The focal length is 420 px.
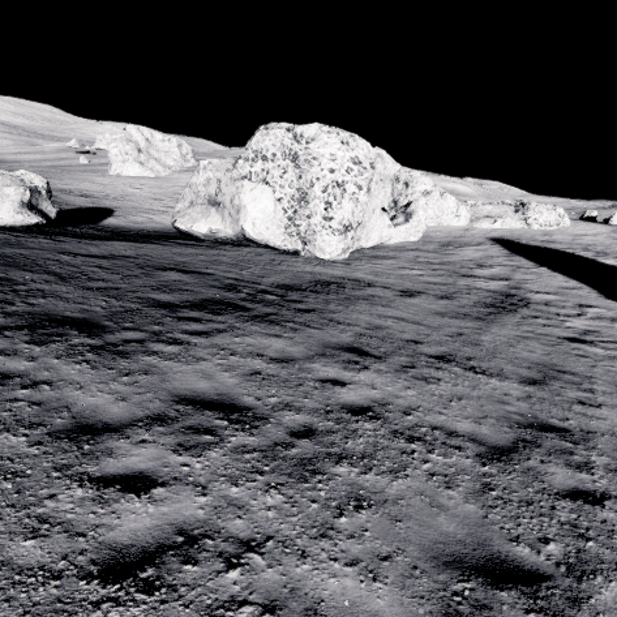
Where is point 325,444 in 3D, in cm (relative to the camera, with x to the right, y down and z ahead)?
(24, 187, 598)

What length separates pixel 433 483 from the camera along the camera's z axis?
5.56 meters

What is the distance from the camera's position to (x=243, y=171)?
23.3m

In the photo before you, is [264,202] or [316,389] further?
[264,202]

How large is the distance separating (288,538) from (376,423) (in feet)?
9.25

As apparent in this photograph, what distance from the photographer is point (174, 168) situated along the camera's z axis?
6717 cm

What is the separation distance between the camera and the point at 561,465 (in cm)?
655

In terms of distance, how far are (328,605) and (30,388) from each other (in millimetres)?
4943

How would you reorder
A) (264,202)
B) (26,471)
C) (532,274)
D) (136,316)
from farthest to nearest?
(532,274), (264,202), (136,316), (26,471)

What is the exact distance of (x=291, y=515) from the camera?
15.1ft

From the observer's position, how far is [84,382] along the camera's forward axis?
6.48m

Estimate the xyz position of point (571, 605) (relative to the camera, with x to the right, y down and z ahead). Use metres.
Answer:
(2.50, 2.80, 4.12)

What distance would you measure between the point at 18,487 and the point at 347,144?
21261 mm

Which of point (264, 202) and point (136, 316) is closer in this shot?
point (136, 316)

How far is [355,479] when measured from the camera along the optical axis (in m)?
5.36

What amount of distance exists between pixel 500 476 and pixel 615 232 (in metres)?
41.9

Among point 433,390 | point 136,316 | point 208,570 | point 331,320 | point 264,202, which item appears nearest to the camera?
point 208,570

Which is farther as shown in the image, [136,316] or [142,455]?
[136,316]

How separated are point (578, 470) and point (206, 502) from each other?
5556 mm

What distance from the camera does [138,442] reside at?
5337 millimetres

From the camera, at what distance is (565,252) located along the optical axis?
97.5 feet

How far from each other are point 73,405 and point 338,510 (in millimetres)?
3809

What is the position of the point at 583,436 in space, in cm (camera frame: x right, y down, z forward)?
(499, 229, 764)
